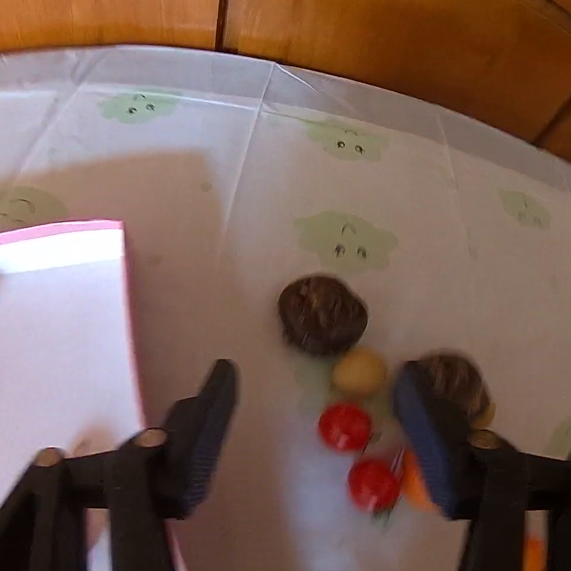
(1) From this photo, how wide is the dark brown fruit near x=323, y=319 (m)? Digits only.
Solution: 0.047
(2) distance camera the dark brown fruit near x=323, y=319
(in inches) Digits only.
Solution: 7.0
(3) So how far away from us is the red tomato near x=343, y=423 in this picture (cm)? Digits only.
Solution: 15.8
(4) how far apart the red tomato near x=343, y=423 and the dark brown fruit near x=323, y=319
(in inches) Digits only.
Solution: 2.0
